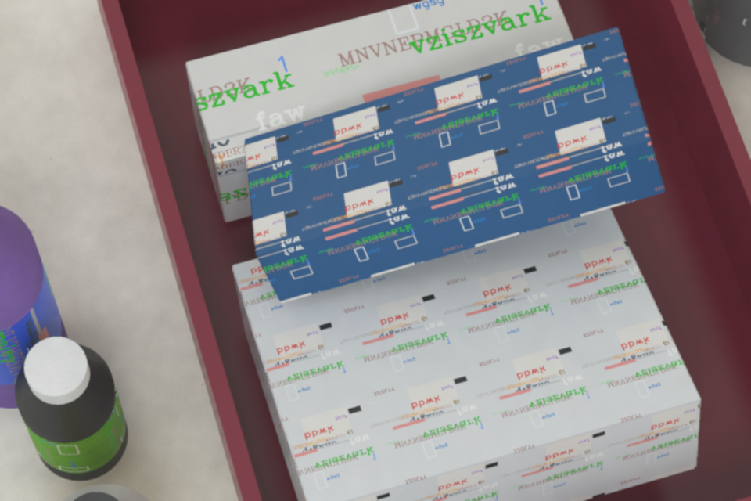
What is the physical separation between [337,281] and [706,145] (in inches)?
8.78

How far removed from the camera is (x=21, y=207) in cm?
121.8

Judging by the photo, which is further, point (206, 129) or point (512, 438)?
point (206, 129)

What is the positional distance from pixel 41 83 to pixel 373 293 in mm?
251

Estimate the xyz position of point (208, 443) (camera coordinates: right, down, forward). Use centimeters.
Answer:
(-8.8, 10.1, 116.9)

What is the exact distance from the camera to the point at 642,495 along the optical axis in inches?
45.60

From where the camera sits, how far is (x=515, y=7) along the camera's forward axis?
1188 mm

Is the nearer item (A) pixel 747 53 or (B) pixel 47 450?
(B) pixel 47 450

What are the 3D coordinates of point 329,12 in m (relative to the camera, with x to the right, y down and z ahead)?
(-0.026, -0.135, 1.261)

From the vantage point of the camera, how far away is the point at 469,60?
117.3 cm

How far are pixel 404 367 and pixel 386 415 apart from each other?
0.097 ft

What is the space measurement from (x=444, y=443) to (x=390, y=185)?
13.2 cm

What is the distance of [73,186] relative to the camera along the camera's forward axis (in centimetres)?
122.3

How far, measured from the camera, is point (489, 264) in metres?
1.130

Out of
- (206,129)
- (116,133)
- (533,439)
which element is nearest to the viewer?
(533,439)

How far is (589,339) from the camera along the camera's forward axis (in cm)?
109.6

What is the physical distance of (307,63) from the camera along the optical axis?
1174mm
